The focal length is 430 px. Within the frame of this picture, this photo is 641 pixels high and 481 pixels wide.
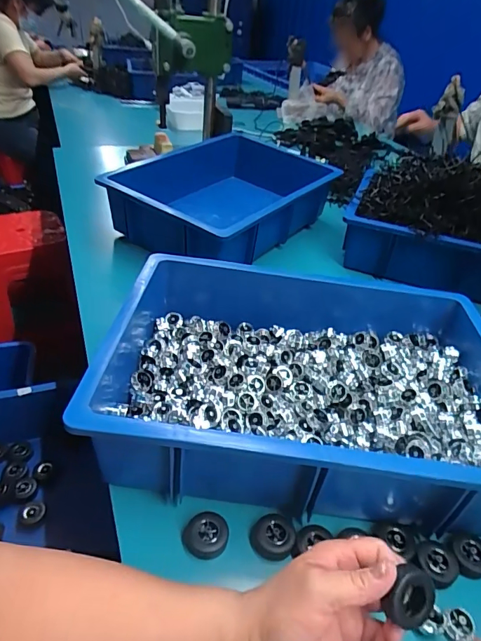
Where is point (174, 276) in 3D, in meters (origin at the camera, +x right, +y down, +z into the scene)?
(-0.099, -0.066, 0.649)

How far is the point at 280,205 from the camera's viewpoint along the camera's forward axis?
0.83 meters

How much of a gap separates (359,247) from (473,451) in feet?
1.61

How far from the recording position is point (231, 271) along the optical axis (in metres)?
0.62

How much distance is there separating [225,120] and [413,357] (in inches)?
41.45

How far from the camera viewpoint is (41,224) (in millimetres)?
1726

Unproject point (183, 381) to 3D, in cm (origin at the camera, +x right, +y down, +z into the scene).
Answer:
(-6.8, 7.3, 51.2)

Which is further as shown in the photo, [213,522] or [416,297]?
[416,297]

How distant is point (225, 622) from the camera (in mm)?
290

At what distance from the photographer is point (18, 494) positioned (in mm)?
679

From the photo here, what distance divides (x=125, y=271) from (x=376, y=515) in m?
0.67

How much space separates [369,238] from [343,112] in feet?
6.93

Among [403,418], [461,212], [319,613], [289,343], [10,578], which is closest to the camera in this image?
[319,613]

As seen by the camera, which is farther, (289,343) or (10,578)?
(289,343)

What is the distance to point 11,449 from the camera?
0.75 m

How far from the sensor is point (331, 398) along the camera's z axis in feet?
1.70

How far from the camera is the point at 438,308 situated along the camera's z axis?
616mm

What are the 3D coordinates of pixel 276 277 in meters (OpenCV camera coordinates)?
(0.052, -0.062, 0.615)

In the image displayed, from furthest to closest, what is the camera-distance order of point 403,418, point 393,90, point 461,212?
point 393,90 > point 461,212 > point 403,418

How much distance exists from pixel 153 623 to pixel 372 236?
706 millimetres

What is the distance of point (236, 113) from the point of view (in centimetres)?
269.2

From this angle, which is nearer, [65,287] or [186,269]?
[186,269]

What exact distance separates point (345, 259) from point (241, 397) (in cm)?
49.0
